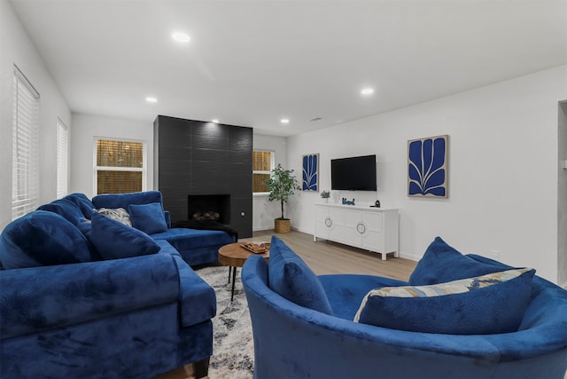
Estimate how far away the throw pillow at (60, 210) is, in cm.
213.7
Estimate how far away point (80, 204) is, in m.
2.874
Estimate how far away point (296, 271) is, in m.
0.965
